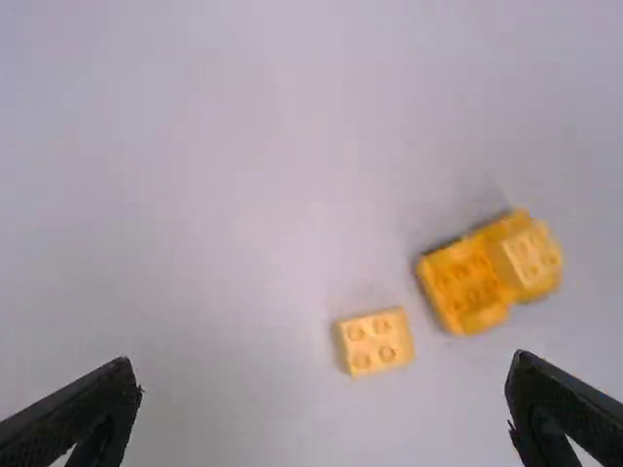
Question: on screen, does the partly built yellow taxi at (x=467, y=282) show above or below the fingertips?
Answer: above

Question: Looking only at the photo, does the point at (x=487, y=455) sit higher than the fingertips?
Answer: no

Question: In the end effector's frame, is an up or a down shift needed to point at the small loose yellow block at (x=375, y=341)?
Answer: down

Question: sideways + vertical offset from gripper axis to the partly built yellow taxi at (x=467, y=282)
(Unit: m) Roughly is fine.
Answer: right: 0.09; down: 0.06

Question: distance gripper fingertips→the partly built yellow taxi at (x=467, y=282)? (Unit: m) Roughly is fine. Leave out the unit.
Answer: 0.17

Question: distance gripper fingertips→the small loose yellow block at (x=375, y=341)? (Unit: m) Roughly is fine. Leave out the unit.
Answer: 0.14

